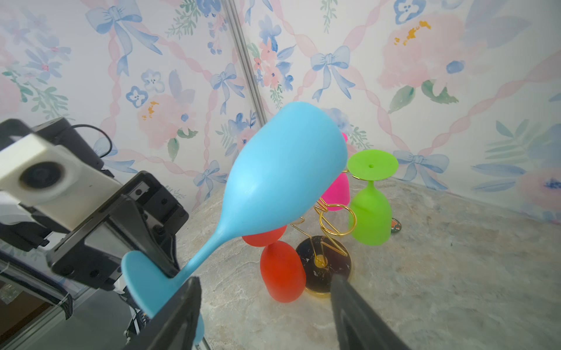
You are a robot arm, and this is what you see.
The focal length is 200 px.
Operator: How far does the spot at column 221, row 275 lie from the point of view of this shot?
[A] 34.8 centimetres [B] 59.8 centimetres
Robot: B
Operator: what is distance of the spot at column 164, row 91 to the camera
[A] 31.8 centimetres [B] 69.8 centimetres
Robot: B
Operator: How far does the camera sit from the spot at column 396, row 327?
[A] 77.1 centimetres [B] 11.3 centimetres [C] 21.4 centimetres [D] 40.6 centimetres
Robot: D
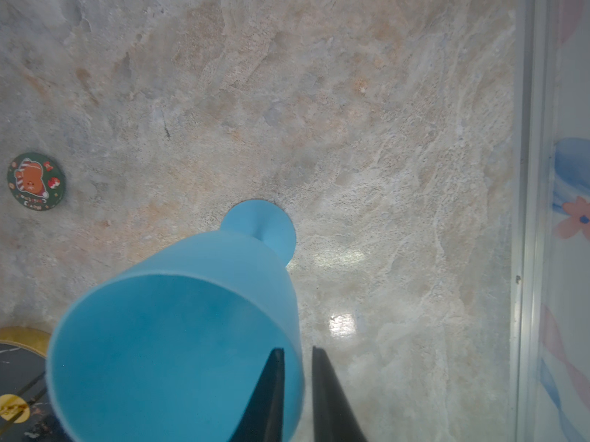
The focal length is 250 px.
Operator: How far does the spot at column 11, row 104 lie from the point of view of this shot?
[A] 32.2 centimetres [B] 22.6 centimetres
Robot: B
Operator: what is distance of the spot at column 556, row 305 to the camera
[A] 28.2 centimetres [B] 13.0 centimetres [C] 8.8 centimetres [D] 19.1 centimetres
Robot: A
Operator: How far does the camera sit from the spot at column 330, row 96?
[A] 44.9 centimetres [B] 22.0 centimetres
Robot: B
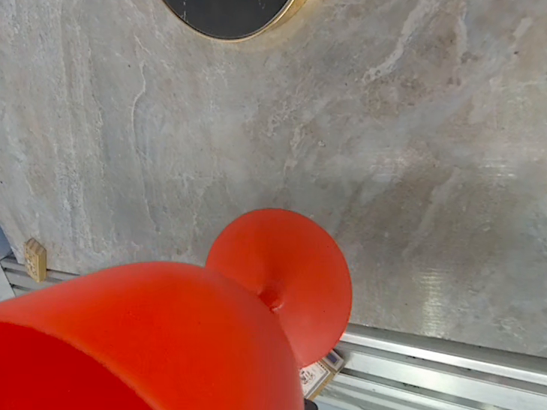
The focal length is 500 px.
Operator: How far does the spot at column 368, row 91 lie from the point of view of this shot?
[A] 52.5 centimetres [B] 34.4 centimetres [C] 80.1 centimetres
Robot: B
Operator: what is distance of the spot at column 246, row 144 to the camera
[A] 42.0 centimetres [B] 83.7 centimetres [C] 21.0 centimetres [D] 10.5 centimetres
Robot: A
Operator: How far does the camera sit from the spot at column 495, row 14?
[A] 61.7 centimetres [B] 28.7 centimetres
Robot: B
